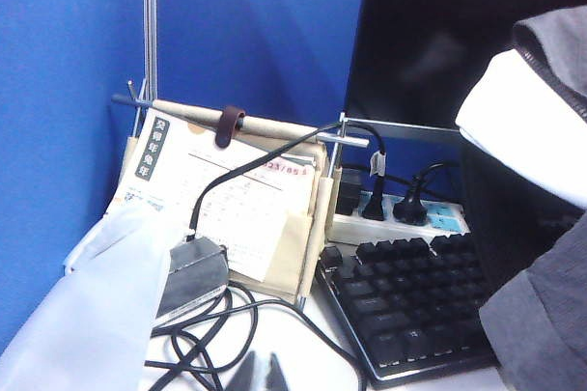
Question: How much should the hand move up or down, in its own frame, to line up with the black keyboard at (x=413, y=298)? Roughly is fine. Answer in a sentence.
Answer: Go 19 cm down.

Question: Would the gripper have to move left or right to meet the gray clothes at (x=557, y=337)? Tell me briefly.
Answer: Right, that's it.

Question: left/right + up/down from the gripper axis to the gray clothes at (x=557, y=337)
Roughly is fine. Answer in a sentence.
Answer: The gripper should go 14 cm to the right and 10 cm down.

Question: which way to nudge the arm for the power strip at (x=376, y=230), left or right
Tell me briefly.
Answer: Right, I think.

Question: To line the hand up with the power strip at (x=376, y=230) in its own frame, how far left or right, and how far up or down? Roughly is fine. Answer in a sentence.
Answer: Aligning the claw with the power strip at (x=376, y=230) in the gripper's own frame takes 9 cm to the right and 21 cm down.

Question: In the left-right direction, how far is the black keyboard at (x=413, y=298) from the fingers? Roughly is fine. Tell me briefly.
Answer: From here, 10 cm to the right.

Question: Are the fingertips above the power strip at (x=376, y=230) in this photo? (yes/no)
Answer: No.

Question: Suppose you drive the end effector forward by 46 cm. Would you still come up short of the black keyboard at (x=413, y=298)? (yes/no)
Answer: no

